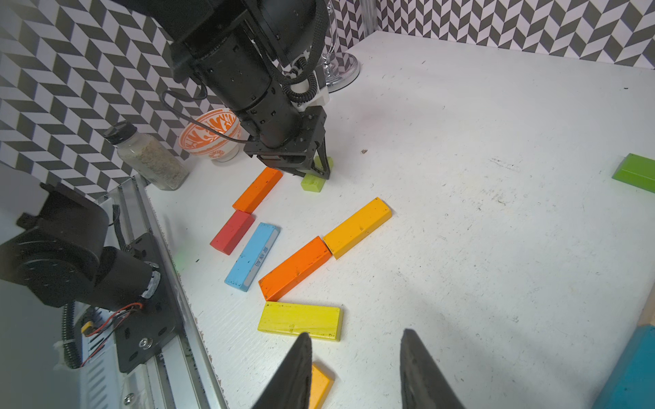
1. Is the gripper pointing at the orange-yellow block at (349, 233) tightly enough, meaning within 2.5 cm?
No
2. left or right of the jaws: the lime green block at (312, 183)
My answer: left.
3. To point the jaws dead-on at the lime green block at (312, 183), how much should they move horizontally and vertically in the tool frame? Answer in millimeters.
Aligning the claw with the lime green block at (312, 183) in gripper coordinates takes 40 mm to the left and 32 mm down.
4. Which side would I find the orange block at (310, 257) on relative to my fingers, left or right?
My answer: left.
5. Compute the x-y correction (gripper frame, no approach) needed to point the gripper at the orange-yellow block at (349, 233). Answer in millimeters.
Go 11 mm to the right and 60 mm down.
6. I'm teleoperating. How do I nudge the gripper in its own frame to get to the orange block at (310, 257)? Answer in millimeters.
In the gripper frame, the offset from the fingertips to the orange block at (310, 257) is 35 mm to the left, 83 mm down and 158 mm forward.
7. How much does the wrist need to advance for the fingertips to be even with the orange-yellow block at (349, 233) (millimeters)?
173 mm from the fingertips.
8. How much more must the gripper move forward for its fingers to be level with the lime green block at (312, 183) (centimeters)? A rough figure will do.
About 25 cm, forward only.
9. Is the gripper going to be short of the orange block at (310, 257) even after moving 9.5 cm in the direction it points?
Yes
